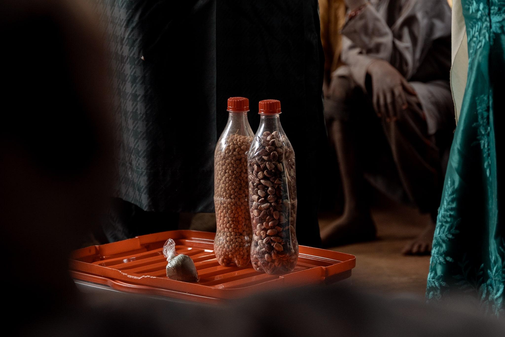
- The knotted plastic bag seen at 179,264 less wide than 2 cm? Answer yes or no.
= no
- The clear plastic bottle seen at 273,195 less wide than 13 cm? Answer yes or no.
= yes
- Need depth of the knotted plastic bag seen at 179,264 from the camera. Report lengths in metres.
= 1.037
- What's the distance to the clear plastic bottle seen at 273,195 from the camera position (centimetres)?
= 106.3
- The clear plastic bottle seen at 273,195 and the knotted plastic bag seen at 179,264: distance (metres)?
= 0.152
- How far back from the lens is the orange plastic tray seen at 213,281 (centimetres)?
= 105.7
